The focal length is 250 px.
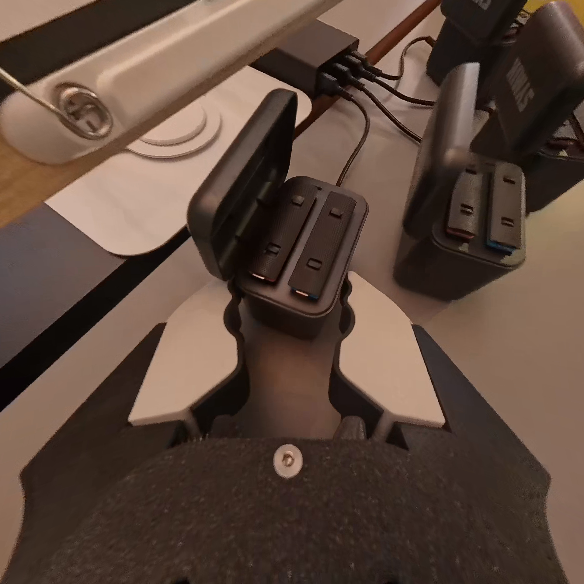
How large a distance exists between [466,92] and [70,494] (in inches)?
6.86

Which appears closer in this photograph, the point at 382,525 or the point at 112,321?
the point at 382,525

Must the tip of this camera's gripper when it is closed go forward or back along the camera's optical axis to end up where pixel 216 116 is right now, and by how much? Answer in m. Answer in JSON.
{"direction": "forward", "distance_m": 0.069}

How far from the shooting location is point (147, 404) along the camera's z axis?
62mm

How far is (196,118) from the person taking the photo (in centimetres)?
20.6

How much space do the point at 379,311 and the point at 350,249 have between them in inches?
1.34

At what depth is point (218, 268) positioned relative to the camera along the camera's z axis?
0.306 ft

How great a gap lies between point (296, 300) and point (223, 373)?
1.87 inches

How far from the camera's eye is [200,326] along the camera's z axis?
0.087 metres

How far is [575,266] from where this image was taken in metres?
0.176

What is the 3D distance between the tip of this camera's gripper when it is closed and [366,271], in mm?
59

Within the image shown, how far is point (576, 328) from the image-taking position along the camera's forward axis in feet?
0.516

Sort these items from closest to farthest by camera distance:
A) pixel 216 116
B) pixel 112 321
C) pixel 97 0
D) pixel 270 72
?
pixel 97 0
pixel 112 321
pixel 216 116
pixel 270 72

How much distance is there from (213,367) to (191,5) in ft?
0.365

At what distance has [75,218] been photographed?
17.2 cm

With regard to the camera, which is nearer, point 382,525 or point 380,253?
point 382,525

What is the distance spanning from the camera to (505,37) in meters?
0.196

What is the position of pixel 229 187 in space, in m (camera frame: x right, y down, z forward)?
(-0.019, -0.032, 0.075)

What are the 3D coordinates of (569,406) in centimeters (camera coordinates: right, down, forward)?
(15.8, 6.5, 13.9)

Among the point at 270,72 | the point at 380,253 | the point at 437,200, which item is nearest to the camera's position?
the point at 437,200

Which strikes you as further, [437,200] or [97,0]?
[437,200]

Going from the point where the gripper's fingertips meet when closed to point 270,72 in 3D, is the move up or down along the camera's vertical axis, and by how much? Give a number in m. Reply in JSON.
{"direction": "up", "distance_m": 0.212}

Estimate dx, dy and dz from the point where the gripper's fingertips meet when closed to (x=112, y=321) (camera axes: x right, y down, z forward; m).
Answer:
(-0.108, 0.027, 0.006)

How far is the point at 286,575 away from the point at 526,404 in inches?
6.71

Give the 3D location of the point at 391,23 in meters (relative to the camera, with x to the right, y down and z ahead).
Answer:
(0.123, -0.329, 0.301)

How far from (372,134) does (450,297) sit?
0.537 ft

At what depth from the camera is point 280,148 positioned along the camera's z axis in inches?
4.35
